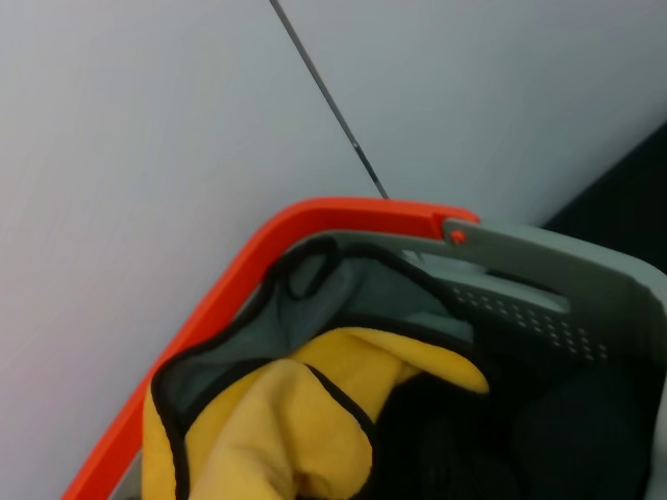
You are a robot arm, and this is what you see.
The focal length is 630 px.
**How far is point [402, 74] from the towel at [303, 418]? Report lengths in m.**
0.271 metres

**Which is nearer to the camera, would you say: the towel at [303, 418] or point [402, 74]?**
the towel at [303, 418]

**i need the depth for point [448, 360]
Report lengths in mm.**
361 millimetres

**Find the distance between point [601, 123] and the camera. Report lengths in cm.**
59.5 centimetres

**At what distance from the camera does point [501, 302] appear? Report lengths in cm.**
39.9 centimetres

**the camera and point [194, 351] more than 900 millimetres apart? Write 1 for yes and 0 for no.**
0

